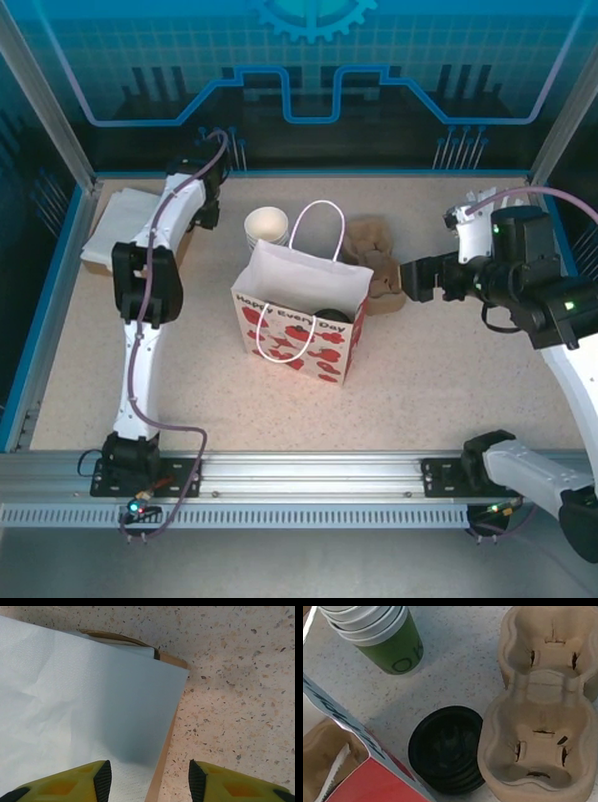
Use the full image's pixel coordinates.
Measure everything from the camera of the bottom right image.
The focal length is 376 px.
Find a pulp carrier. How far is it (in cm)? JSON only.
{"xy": [313, 766], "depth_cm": 44.1}
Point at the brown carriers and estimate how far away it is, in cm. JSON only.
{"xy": [545, 709], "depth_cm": 35.4}
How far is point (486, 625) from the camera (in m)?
0.521
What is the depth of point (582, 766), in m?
0.318
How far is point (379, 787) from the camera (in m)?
0.197
